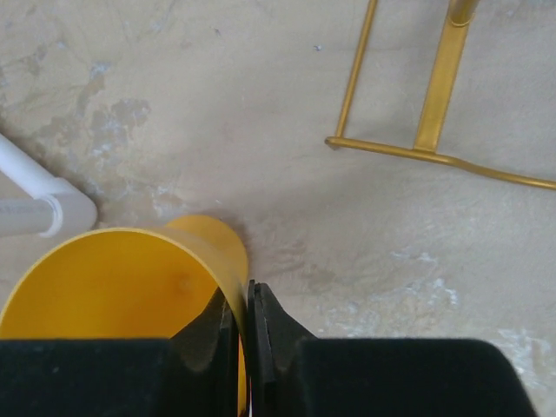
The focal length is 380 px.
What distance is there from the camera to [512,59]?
9.35 inches

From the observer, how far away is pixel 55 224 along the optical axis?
0.882 feet

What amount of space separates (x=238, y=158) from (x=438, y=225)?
0.14 m

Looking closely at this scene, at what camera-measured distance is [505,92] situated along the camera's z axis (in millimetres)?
239

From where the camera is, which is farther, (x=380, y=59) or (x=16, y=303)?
(x=380, y=59)

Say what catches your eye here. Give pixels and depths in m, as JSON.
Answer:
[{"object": "bowl", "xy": [118, 287], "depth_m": 0.155}]

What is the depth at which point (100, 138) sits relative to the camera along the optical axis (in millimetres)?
313

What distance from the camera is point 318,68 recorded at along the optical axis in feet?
0.87

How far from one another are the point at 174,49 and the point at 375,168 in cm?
18.1

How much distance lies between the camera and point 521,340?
0.24 meters

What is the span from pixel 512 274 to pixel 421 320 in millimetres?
61

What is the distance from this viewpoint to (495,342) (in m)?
0.24

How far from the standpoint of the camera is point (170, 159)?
29.7cm

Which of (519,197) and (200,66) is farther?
(200,66)

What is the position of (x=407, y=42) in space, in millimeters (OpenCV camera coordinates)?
(83, -108, 251)

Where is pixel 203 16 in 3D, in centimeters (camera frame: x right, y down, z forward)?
(-5.8, -14.8, 28.6)

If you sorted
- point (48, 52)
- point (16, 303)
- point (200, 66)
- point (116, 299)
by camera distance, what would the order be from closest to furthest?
point (16, 303) → point (116, 299) → point (200, 66) → point (48, 52)

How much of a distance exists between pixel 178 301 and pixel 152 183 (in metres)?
0.15
